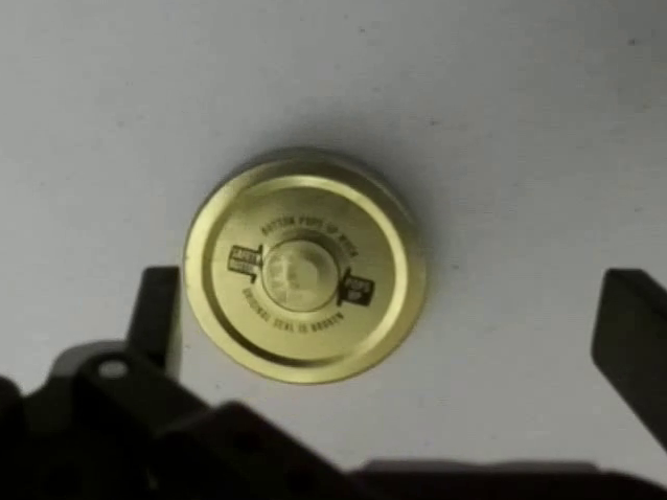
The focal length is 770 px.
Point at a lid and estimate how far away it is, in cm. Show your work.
Pixel: (304, 347)
Edges: (220, 184), (390, 354)
Span in the image = √((390 − 220)² + (354 − 184)²) = 240 px
Actual span ≈ 6.4 cm
Distance from the camera = focal length × actual span / span in the image = 770 × 6.4 / 240 = 20.5 cm
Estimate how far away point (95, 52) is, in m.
0.205
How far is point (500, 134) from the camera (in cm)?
19.5
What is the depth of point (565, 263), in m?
0.202
